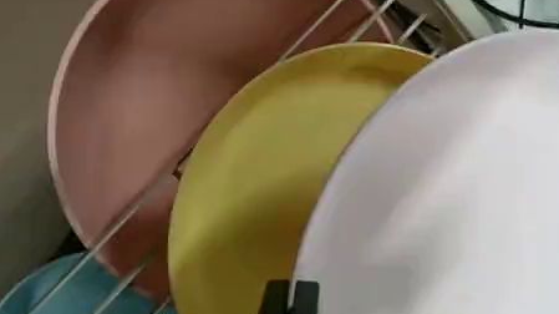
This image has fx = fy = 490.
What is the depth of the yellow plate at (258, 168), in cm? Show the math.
Real size: about 13.6 cm
Opposite edges: (178, 310), (350, 44)
Size in the image = sqrt((350 - 178)^2 + (310 - 44)^2) = 317 px
Depth = focal length * real size / size in the image = 490 * 13.6 / 317 = 21.0 cm
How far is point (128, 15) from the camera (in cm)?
25.6
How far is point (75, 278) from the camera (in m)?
0.307
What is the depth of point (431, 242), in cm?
17.9
